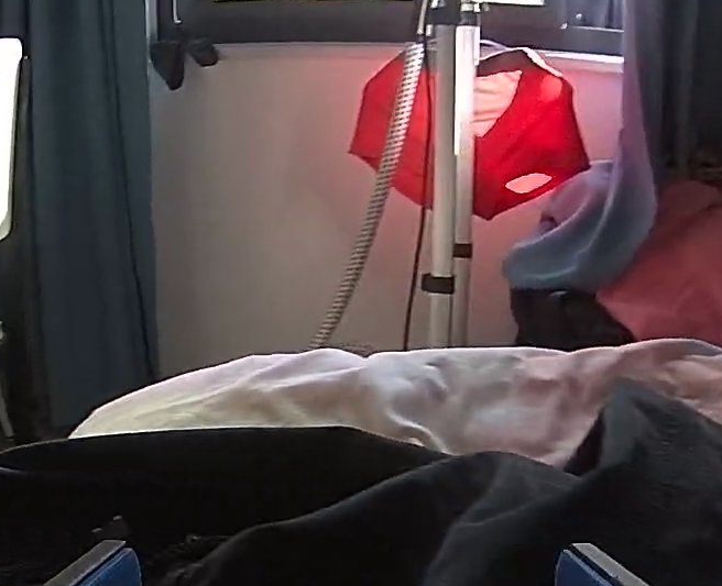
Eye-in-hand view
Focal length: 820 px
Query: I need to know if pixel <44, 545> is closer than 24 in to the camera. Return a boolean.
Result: true
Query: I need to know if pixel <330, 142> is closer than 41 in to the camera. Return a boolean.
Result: false
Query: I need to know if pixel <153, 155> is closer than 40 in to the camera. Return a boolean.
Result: false
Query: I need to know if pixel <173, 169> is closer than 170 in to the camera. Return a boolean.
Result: true
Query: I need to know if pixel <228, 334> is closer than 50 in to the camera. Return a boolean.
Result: false
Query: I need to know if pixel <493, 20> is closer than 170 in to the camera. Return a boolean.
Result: true
